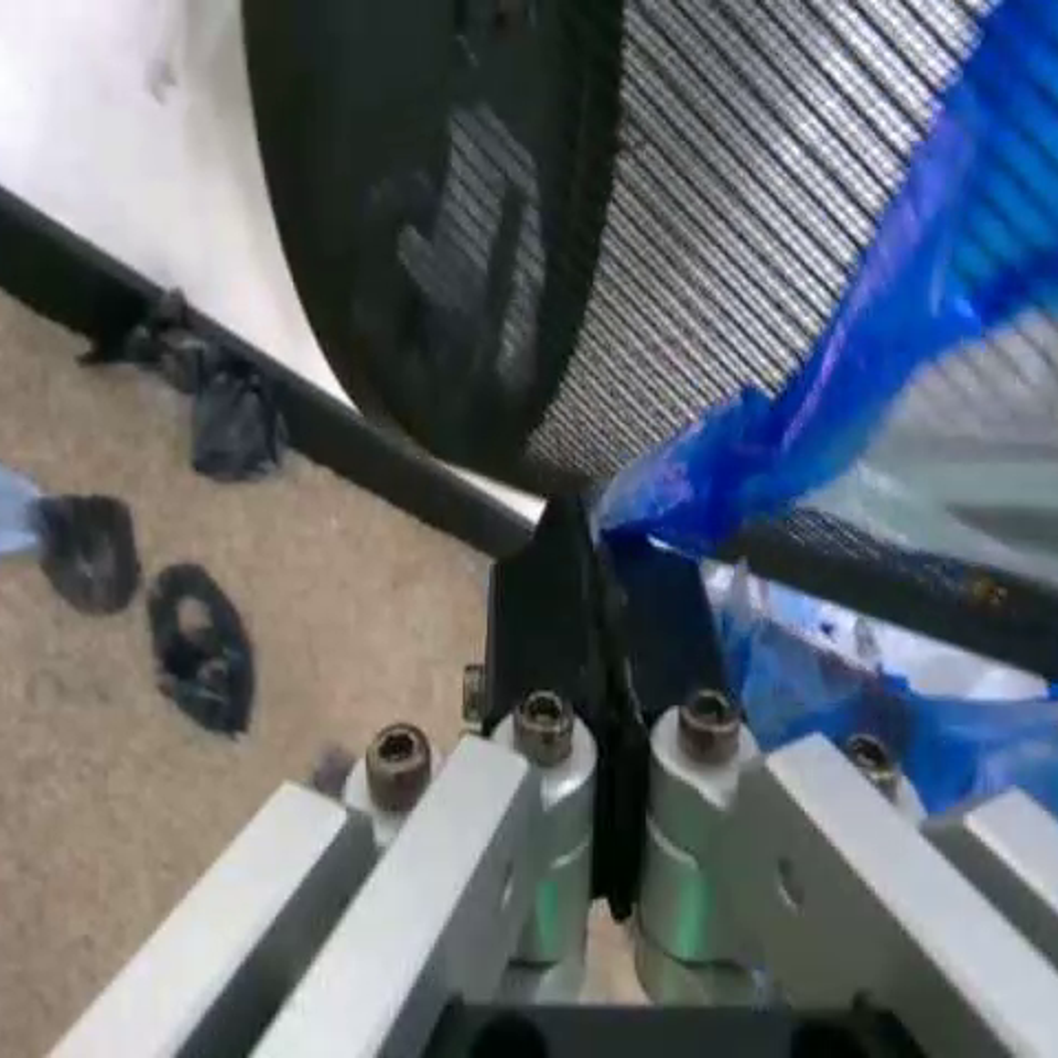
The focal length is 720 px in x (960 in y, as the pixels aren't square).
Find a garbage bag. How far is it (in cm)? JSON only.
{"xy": [201, 644], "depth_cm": 43.2}
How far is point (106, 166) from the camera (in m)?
0.390
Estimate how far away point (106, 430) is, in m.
0.435
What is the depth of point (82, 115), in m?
0.371
